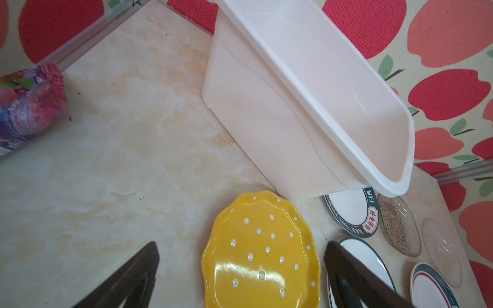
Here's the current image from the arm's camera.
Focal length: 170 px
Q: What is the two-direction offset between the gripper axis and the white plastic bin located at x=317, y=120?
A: It's 8.2 centimetres to the right and 3.1 centimetres up.
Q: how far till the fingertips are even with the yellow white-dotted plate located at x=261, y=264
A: Something like 10.0 centimetres.
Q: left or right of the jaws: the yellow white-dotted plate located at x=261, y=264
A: From what I can see, right.
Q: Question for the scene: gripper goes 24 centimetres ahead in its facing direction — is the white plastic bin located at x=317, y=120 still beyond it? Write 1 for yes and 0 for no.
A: 0
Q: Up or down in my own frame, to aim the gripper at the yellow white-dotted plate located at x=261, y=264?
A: Go down.
